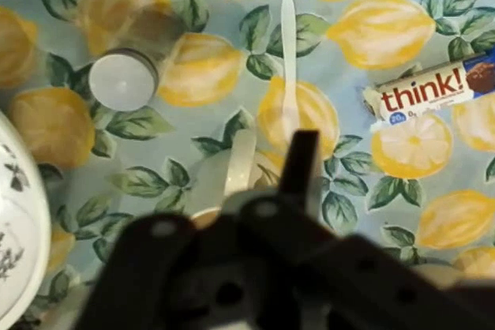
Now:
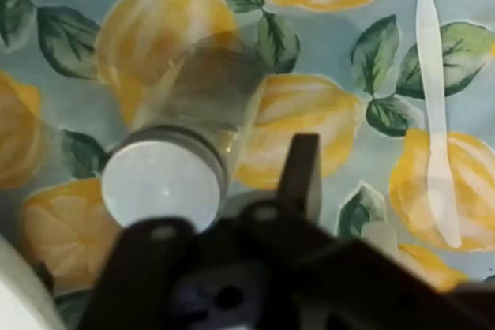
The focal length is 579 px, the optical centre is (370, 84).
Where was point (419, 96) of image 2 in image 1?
[280, 56]
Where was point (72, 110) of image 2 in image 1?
[56, 41]
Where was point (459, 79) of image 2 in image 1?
[306, 48]
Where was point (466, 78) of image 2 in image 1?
[310, 48]
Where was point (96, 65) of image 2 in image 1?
[76, 14]
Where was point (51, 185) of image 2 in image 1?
[35, 87]
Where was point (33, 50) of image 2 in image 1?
out of view
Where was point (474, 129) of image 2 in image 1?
[313, 80]
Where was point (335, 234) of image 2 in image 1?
[221, 139]
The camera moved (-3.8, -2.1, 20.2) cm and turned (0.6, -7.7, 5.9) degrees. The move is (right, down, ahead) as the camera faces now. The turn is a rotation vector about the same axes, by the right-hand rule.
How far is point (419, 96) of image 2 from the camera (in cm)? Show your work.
Same point in image 1: (280, 56)
Lens distortion: small
Corrected for the turn = (280, 56) rotated by (-0.6, 7.7, -5.9) degrees = (356, 68)
Parallax in x = 356 − 419 = -63 px
Pixels from centre = 356 − 370 = -14 px
Depth = (focal length × move right − pixels from centre × move ahead) ÷ parallax = (579 × (-3.8) − (-14) × 20.2) ÷ (-63) = (-2200.2 − (-282.8)) ÷ (-63) = -1917.4 ÷ (-63) = 30.4 cm
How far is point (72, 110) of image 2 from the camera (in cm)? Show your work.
Same point in image 1: (56, 41)
Lens distortion: small
Corrected for the turn = (56, 41) rotated by (-0.6, 7.7, -5.9) degrees = (148, 76)
Parallax in x = 148 − 72 = 76 px
Pixels from centre = 148 − 370 = -222 px
Depth = (focal length × move right − pixels from centre × move ahead) ÷ parallax = (579 × (-3.8) − (-222) × 20.2) ÷ 76 = (-2200.2 − (-4484.4)) ÷ 76 = 2284.2 ÷ 76 = 30.1 cm
